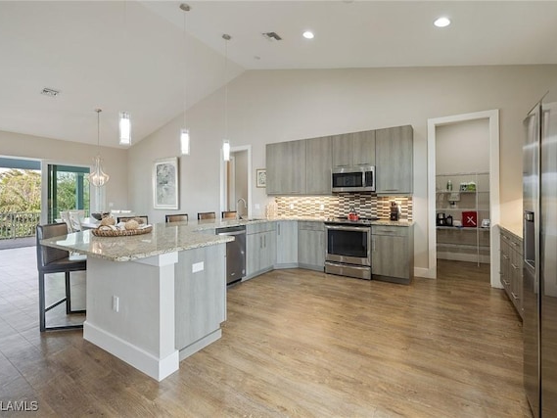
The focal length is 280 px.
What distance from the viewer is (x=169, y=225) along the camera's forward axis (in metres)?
3.66

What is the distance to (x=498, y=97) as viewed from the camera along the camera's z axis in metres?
3.82

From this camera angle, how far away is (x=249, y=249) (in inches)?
169

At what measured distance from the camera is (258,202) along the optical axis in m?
5.95

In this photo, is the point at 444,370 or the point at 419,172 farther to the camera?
the point at 419,172

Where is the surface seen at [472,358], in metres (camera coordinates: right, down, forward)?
(1.51, 1.17, 2.12)

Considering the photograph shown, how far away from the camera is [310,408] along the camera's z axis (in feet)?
5.37

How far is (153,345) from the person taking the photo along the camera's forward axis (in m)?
1.98

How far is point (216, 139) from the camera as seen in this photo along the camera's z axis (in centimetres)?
667

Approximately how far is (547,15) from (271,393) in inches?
162

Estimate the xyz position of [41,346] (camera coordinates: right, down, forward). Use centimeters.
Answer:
(-201, 116, 238)

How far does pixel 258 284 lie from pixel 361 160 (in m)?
2.57

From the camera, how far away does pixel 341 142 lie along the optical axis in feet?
15.4

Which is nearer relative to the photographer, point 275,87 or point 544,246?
point 544,246

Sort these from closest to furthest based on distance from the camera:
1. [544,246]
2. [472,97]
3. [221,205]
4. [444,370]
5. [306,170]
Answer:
[544,246]
[444,370]
[472,97]
[306,170]
[221,205]

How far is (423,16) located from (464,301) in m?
3.28

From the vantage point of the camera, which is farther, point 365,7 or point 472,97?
point 472,97

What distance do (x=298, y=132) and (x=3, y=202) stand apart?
9461mm

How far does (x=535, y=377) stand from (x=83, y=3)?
6027 mm

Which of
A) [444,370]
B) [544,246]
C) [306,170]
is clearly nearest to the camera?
[544,246]

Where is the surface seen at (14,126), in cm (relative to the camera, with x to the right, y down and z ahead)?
(-599, -187, 638)

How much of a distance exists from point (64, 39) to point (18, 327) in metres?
4.18

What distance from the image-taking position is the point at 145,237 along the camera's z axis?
2.48m
